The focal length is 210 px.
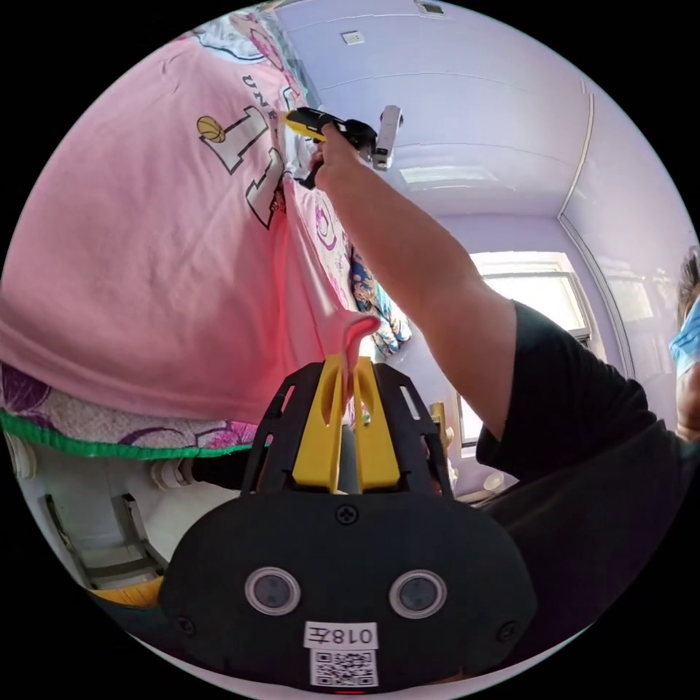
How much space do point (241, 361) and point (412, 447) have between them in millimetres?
196

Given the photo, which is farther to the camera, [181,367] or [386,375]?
[181,367]

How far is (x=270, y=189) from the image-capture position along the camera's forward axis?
277 millimetres

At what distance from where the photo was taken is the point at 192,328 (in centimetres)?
14.4

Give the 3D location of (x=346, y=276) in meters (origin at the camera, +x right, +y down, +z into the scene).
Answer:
(-0.024, -0.331, 0.821)

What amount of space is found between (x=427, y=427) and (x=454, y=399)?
1525 mm

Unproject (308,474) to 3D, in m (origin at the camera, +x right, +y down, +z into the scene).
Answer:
(-0.015, 0.040, 0.062)

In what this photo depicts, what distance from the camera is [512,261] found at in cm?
153.4

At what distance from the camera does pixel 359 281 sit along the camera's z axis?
863mm

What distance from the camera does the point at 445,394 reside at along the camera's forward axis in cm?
139.1

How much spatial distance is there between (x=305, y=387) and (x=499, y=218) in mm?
2586

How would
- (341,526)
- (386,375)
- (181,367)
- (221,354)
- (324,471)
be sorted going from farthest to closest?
(221,354) → (181,367) → (386,375) → (324,471) → (341,526)

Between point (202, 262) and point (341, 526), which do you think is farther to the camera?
point (202, 262)

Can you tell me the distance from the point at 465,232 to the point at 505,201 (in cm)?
66.0

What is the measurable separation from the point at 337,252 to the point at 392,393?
29.18 inches

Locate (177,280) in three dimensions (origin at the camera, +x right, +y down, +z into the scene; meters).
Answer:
(-0.142, -0.061, 0.123)

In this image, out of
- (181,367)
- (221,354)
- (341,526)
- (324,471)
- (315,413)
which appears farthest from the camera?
(221,354)

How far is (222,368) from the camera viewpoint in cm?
17.9

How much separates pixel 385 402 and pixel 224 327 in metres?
0.176

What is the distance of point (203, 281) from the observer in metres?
0.152

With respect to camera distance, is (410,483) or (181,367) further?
(181,367)

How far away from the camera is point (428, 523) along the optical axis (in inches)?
1.65

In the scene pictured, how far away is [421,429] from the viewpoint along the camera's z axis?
77 mm
